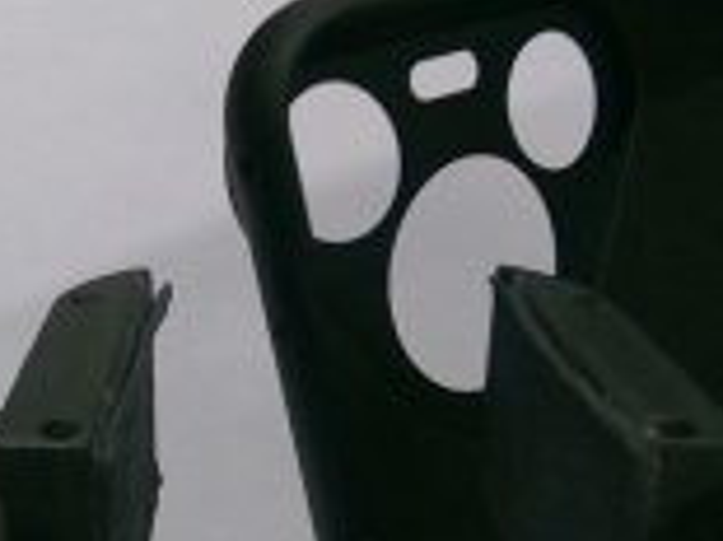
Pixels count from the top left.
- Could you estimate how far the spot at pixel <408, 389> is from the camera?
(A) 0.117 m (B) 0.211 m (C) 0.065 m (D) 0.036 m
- (A) 0.117 m
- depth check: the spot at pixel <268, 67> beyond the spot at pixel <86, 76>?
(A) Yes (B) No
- (B) No
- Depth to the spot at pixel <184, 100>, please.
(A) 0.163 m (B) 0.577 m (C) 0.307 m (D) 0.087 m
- (C) 0.307 m
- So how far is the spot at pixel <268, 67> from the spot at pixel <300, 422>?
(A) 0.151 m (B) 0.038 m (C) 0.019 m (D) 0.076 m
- (B) 0.038 m
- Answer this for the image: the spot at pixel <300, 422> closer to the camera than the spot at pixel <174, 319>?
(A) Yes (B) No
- (A) Yes
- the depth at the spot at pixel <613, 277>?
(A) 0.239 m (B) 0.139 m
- (B) 0.139 m
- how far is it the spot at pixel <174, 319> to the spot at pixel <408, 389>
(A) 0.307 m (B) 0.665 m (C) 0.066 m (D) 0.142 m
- (D) 0.142 m
